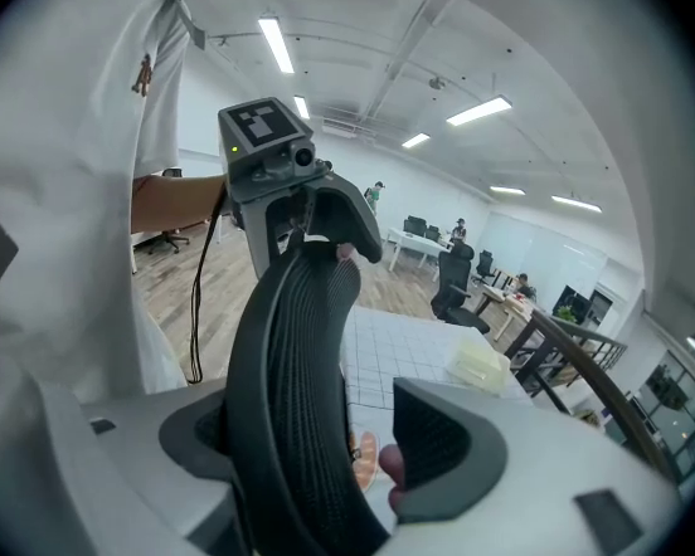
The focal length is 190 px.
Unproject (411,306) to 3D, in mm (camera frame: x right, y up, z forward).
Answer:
(962, -422, 2801)

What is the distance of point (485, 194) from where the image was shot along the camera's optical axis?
5506 mm

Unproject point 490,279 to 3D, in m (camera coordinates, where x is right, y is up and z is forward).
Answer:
(4.416, -0.041, 5.226)

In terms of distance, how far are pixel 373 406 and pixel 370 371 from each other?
0.399ft

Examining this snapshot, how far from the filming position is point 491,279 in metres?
5.199

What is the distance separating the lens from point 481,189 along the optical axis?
5.418 metres

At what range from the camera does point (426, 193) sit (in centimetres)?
548.5

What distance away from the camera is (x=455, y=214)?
18.832ft

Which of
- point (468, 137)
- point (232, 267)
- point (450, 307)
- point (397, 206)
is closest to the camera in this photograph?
point (450, 307)

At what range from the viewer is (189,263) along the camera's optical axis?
2043 mm

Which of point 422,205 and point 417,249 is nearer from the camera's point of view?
point 417,249

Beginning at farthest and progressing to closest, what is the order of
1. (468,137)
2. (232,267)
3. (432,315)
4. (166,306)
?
(468,137), (432,315), (232,267), (166,306)

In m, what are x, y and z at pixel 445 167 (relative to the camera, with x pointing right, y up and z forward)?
(3.072, 3.382, 5.168)

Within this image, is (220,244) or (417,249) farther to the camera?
(417,249)

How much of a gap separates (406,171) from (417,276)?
3302 mm

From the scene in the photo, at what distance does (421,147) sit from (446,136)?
2.852 ft

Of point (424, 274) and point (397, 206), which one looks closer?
point (424, 274)

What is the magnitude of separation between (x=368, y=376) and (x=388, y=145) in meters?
6.143

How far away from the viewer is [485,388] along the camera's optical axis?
23.20 inches

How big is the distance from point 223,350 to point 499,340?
12.252 feet

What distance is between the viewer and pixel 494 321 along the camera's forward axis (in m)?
3.238

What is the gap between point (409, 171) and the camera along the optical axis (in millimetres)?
5233

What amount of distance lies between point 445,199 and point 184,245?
269.86 inches
